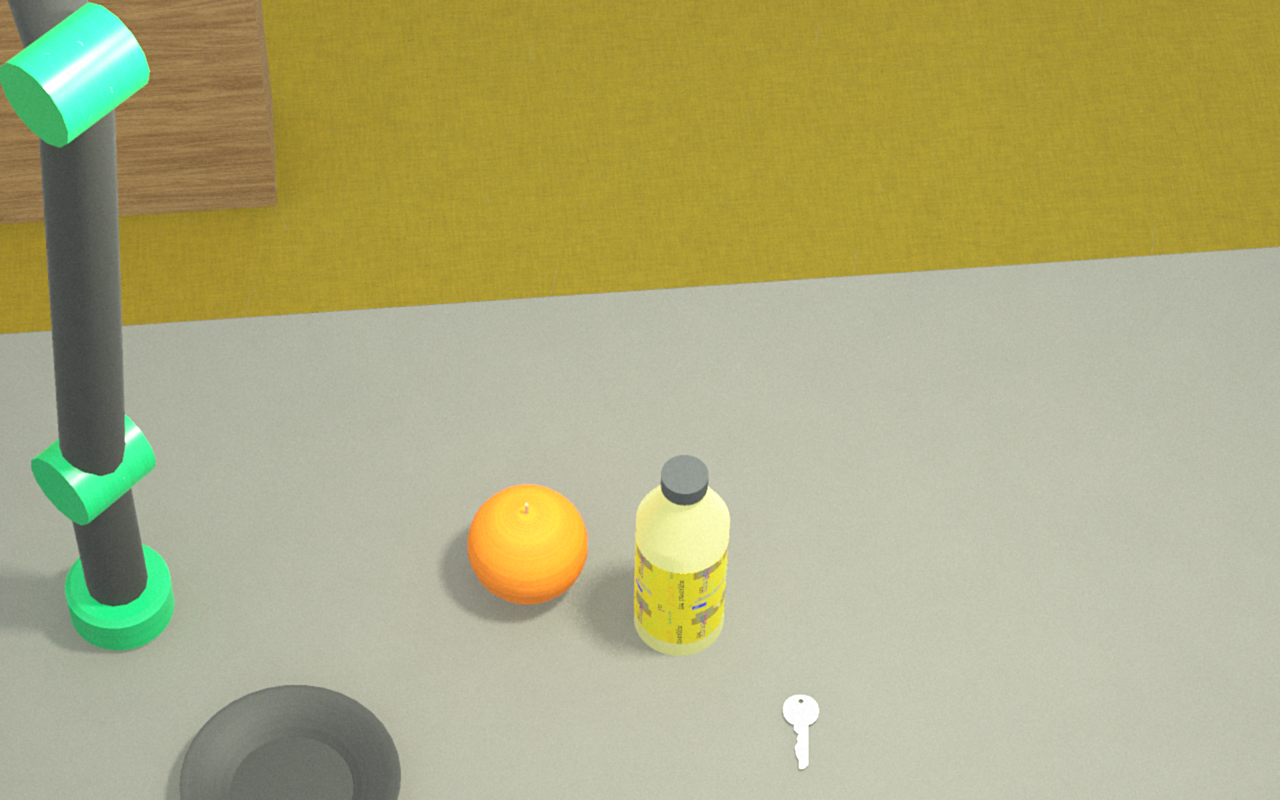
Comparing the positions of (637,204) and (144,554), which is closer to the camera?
(144,554)

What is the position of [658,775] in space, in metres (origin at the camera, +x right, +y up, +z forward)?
(0.012, -0.243, 2.187)

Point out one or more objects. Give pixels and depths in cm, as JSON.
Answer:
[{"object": "bottle", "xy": [681, 560], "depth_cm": 214.9}]

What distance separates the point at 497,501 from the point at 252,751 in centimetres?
22.8

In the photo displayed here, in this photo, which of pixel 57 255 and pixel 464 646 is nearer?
pixel 57 255

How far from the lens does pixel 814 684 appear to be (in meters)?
2.229

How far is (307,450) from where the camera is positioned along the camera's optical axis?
2335mm

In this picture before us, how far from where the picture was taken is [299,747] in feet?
7.188

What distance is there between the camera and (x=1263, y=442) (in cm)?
235.0

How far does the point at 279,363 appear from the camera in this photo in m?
2.379

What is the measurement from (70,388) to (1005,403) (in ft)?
2.276

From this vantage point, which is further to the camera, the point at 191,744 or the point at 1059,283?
the point at 1059,283

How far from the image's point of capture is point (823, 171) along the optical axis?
143.89 inches

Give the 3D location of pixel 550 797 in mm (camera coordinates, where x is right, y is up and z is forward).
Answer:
(-58, -256, 2176)

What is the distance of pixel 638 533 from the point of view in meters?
2.161

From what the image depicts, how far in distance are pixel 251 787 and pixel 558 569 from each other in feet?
0.799

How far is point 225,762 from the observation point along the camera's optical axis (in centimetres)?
217.9

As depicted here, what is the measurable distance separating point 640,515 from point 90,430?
0.356m
